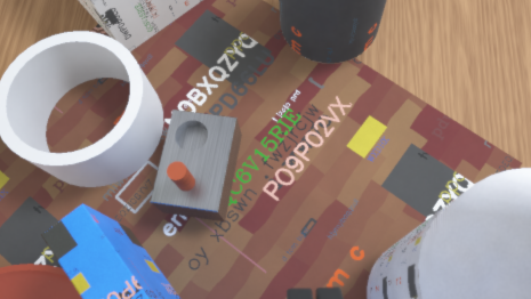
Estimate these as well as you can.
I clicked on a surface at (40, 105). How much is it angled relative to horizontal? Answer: 90 degrees.
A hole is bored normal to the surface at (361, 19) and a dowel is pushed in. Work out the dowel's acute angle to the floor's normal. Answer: 90 degrees.
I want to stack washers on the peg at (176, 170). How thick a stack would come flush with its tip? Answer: 1.0 inches.
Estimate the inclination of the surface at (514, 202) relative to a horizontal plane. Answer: 64 degrees.
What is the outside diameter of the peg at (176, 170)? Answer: 0.4 inches.
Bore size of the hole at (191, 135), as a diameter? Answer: 0.8 inches.
